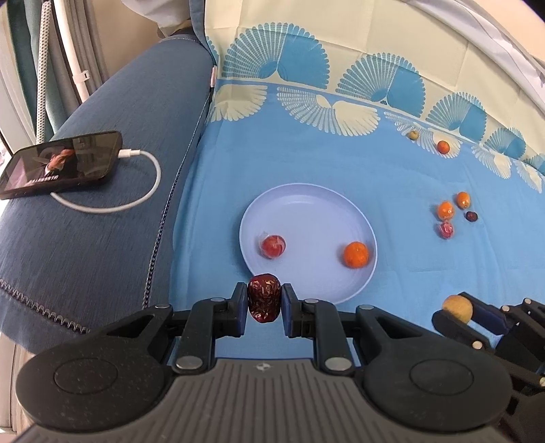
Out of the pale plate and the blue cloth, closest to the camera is the pale plate.
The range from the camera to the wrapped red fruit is 13 inches.
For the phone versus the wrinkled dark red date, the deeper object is the phone.
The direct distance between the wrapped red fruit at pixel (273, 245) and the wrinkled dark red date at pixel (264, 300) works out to 8 inches.
